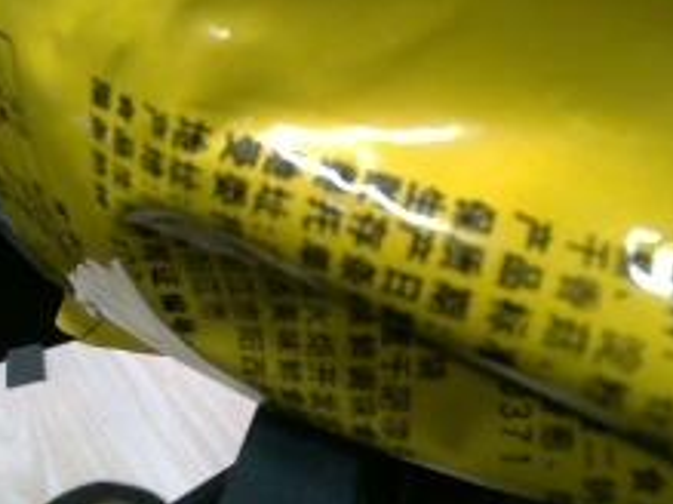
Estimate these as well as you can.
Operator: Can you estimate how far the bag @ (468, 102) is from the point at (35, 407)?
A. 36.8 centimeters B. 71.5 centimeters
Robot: A
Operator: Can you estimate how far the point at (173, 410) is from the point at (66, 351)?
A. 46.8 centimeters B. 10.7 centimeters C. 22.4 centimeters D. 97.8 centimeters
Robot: B
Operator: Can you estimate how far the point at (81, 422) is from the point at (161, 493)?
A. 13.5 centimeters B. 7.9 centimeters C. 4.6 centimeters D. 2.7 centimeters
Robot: B
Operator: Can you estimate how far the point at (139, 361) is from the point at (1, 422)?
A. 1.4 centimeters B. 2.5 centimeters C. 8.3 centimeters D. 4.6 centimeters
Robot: C
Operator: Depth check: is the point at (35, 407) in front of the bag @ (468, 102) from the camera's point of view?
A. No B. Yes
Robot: A
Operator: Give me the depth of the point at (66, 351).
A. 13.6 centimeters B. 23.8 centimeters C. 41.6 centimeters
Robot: C
